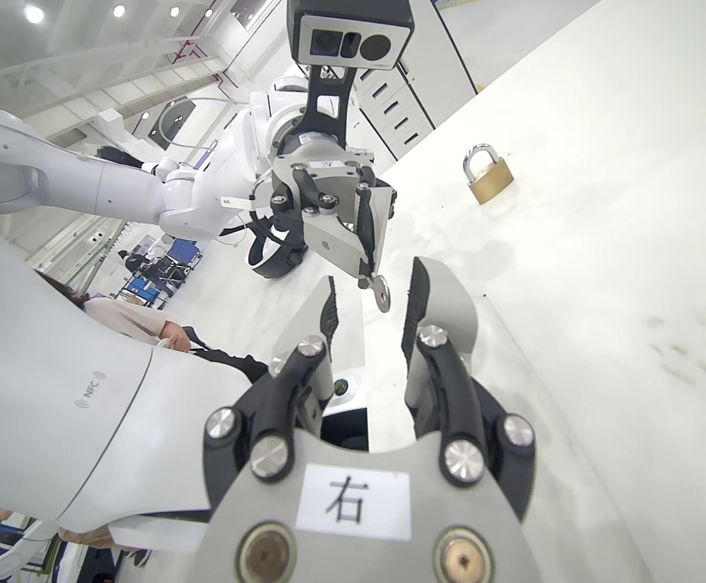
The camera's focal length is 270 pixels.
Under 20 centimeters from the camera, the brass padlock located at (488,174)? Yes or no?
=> No.
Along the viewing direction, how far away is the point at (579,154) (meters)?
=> 0.244 meters.
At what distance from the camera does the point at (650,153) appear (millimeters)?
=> 196 millimeters.
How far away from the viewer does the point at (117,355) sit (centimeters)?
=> 28.7 centimeters.
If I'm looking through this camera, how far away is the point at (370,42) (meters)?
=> 0.140 meters.
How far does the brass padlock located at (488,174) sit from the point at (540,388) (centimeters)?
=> 21.5 centimeters.
